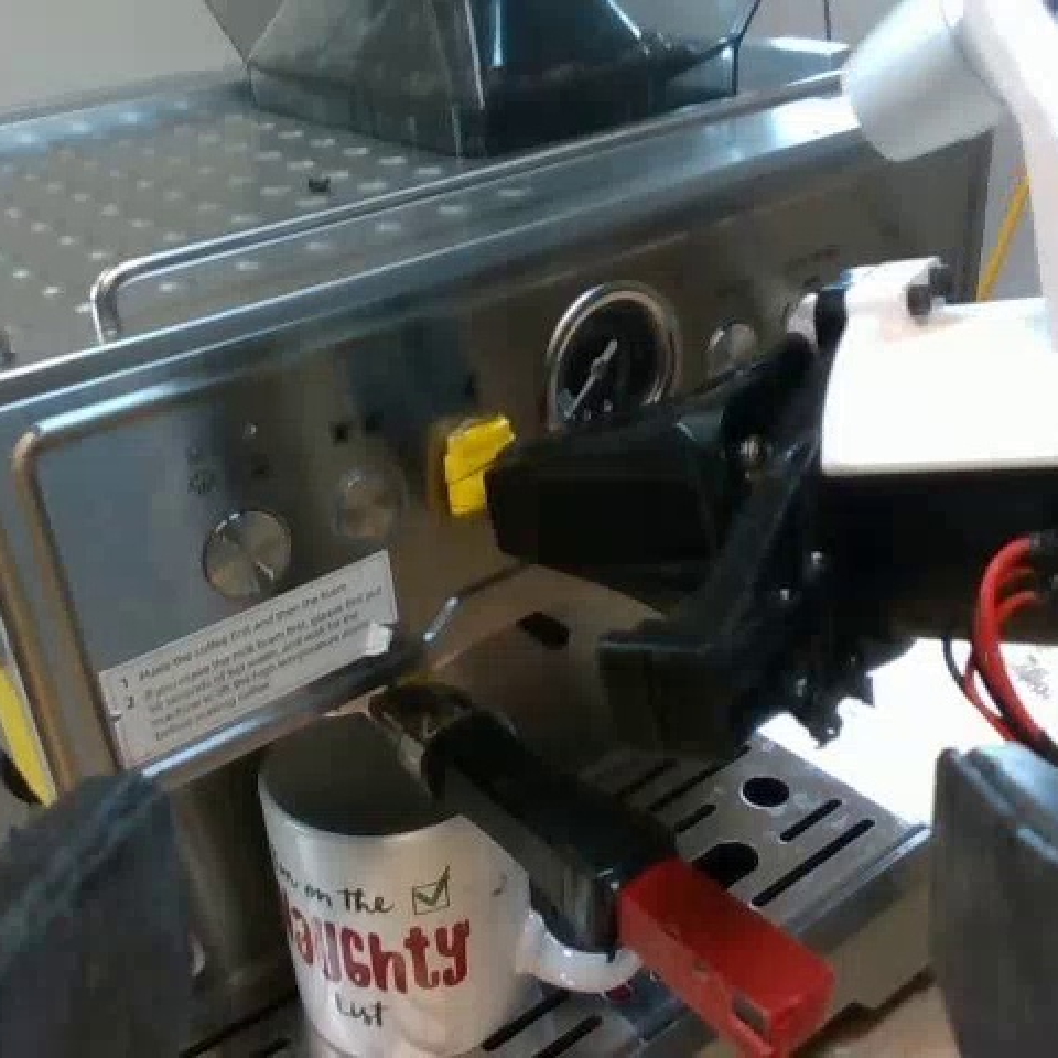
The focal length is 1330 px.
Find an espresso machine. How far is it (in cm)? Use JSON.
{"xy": [133, 285], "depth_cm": 26.1}
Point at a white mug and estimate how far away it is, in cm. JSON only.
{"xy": [375, 929], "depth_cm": 40.2}
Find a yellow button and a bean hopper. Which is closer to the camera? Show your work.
Yellow button: pixel (472, 459), depth ≈ 30.5 cm
Bean hopper: pixel (461, 67), depth ≈ 35.1 cm
Comparison: 30.5 < 35.1
Answer: yellow button
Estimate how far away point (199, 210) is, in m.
0.32
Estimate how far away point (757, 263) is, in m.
0.35
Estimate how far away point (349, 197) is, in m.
0.32
